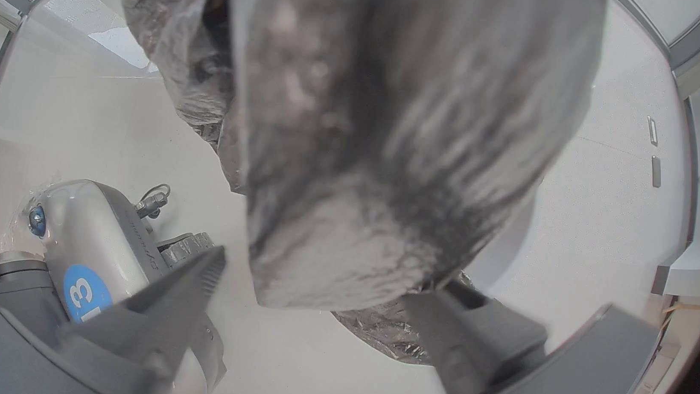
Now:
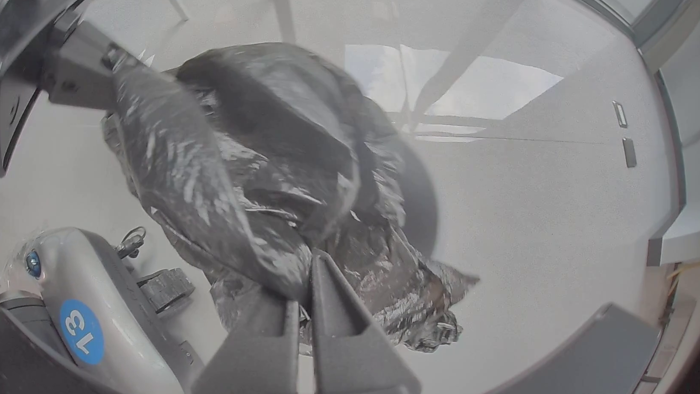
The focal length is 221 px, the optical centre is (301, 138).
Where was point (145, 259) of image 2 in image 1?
[167, 219]
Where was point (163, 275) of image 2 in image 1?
[187, 240]
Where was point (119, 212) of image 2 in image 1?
[141, 167]
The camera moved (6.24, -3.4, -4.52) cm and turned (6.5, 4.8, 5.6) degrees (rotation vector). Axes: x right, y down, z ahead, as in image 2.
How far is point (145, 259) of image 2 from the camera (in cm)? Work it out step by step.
Same point in image 1: (167, 219)
Lens distortion: too large to triangulate
Depth ≈ 41.1 cm
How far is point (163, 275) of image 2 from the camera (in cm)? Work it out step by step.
Same point in image 1: (187, 240)
Lens distortion: too large to triangulate
Depth ≈ 32.6 cm
